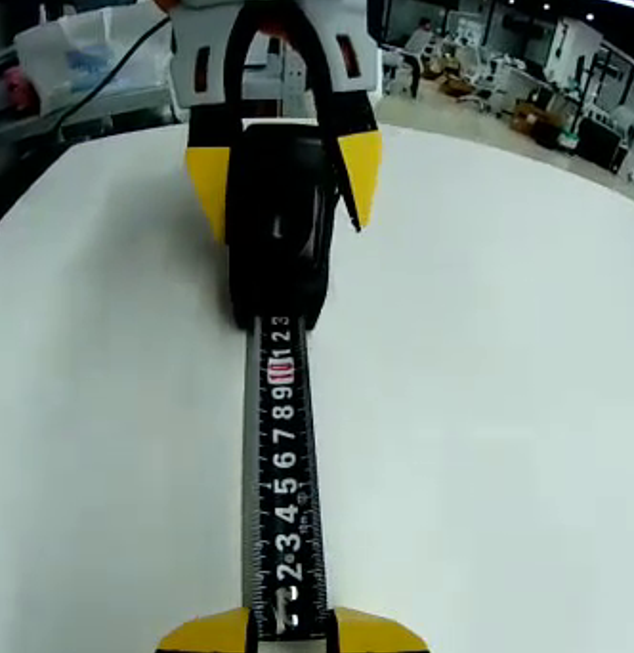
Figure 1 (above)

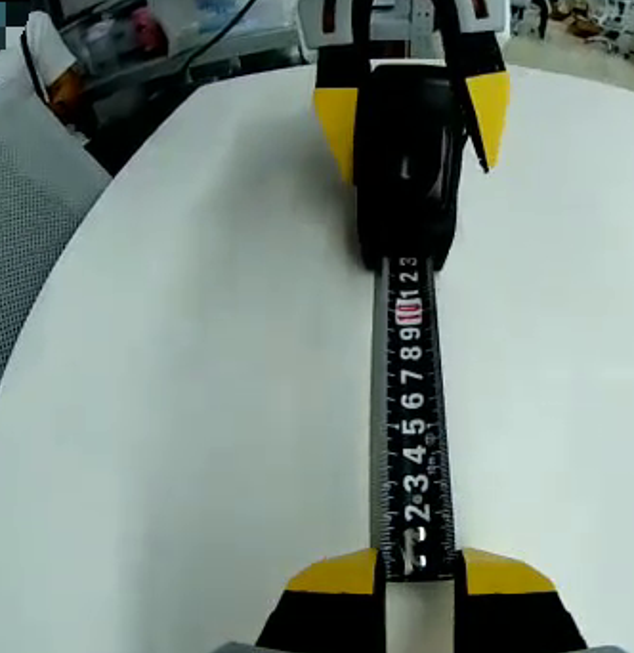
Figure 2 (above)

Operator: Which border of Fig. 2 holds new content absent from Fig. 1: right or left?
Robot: Left.
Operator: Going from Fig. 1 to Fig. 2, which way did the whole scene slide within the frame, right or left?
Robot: Right.
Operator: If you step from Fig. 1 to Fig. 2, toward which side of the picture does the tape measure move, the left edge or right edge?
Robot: Right edge.
